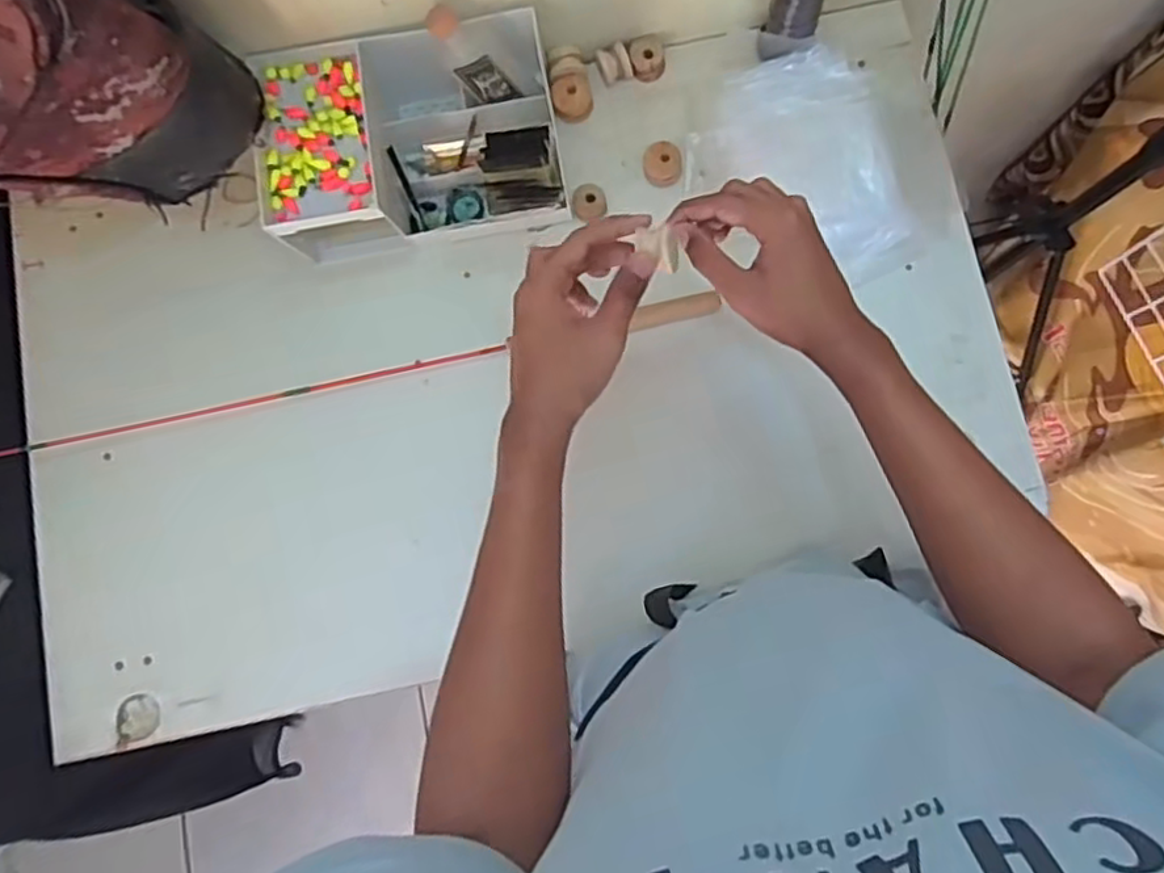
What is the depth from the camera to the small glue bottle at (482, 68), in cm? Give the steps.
Opposite edges: (431, 7), (505, 102)
Real size across the view: about 9.7 cm
Size in the image = sqrt((505 - 431)^2 + (102 - 7)^2) = 120 px
Focal length: about 810 px
Depth = focal length * real size / size in the image = 810 * 9.7 / 120 = 65.5 cm
